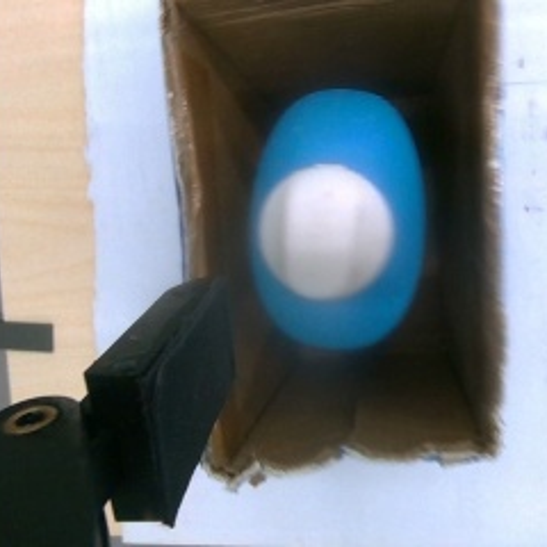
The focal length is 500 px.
the white cap located at 327,231 real width: 3.2 cm.
the white cap located at 327,231 camera distance: 11.7 cm.
